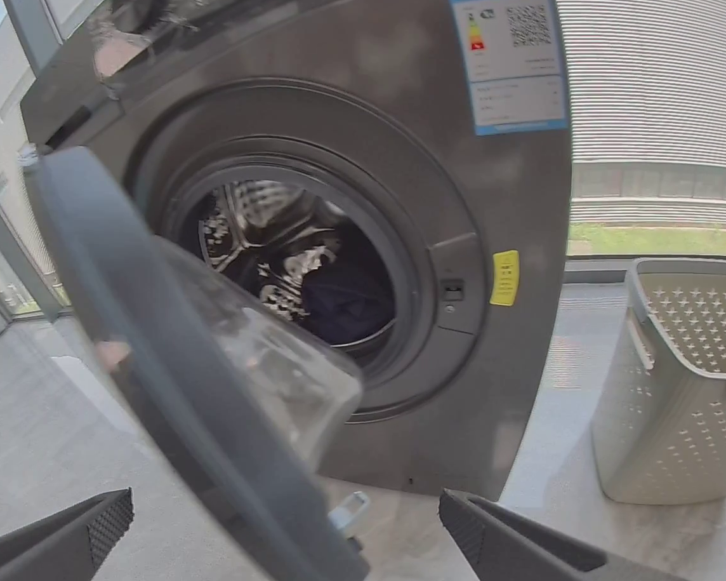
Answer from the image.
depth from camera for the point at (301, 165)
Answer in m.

~0.277m

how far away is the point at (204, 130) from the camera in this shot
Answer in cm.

~27.1cm

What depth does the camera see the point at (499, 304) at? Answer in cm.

~30.6cm

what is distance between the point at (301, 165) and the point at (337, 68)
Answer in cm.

~8.6cm

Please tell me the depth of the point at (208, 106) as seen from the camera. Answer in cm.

~25.4cm

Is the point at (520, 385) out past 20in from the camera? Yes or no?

no

